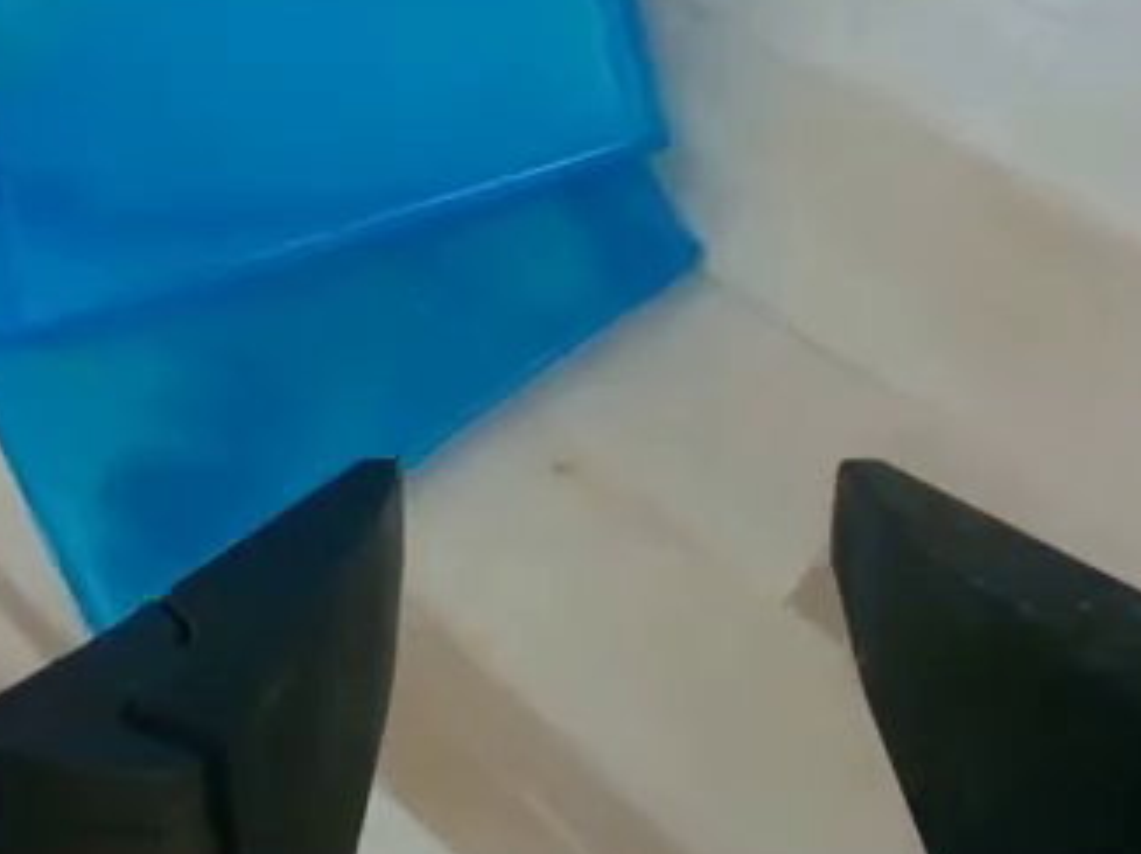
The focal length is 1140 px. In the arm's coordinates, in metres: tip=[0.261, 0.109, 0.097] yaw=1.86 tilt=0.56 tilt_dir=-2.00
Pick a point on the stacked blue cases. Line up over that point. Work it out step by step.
Stacked blue cases: pixel (281, 92)
Spot straight below the gripper: (822, 403)
Gap right in the image ≈ -0.106 m
Gap up in the image ≈ 0.063 m
Image right, in the arm's axes = (cos(yaw), sin(yaw)) = (cos(1.86), sin(1.86)) = (-0.285, 0.958)
Image up, in the arm's axes = (-sin(yaw), cos(yaw)) = (-0.958, -0.285)
Move = gap right × image right + gap up × image up = -0.106 × (-0.285, 0.958) + 0.063 × (-0.958, -0.285) = (-0.030, -0.120) m
Goal = tip + move = (0.261, 0.109) + (-0.030, -0.120) = (0.231, -0.011) m
Distance to move = √((-0.030)² + (-0.120)²) = 0.124 m
Lined up already (within 0.02 m)? 0.124 ≥ 0.02, so no
